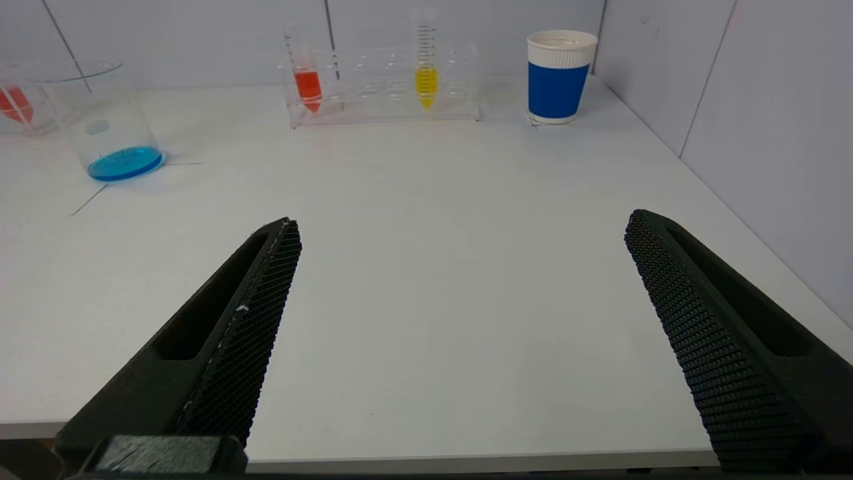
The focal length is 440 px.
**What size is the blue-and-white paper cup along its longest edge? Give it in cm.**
10.8

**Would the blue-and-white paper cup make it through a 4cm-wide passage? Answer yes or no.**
No

